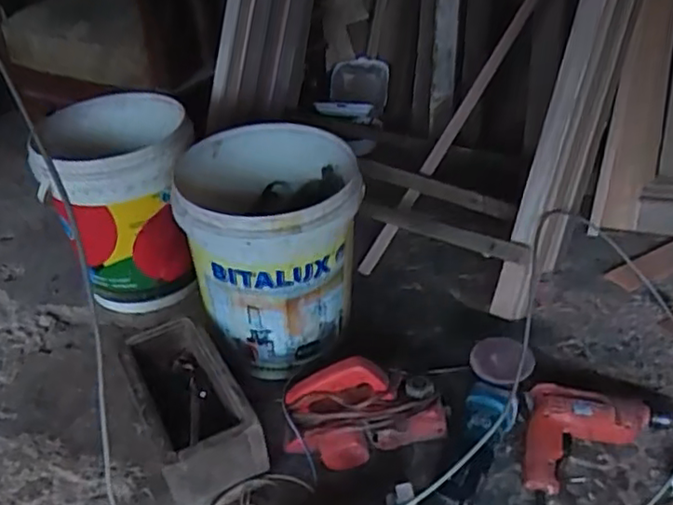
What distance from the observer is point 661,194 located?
145.8 centimetres

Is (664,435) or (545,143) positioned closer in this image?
(664,435)

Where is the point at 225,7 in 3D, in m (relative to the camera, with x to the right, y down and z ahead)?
(-0.250, -0.551, 1.453)

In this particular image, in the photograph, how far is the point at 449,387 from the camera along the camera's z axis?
1150mm

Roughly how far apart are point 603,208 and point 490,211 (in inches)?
10.01

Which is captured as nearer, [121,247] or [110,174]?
[110,174]

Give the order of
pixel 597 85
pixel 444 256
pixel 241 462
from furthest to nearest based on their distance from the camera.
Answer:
pixel 444 256
pixel 597 85
pixel 241 462

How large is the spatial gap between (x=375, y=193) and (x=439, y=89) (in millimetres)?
449

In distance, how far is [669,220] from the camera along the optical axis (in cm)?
141.8

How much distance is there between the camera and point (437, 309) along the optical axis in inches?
49.20

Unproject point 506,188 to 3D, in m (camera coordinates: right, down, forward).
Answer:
(0.398, -0.150, 1.552)

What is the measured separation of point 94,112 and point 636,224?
1.202 m

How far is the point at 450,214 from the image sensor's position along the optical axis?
1360mm

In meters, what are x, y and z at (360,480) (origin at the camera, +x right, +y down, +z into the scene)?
(0.038, 0.363, 1.039)

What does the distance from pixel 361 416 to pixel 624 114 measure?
83.4 centimetres

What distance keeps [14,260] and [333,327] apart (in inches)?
32.81

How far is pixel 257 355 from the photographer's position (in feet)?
3.669

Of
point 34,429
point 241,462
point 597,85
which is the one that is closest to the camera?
point 241,462

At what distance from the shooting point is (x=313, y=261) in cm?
99.9

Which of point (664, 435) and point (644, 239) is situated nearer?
point (664, 435)

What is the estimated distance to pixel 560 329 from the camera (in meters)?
1.221

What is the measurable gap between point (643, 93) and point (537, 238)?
1.545ft

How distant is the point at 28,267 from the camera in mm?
1468
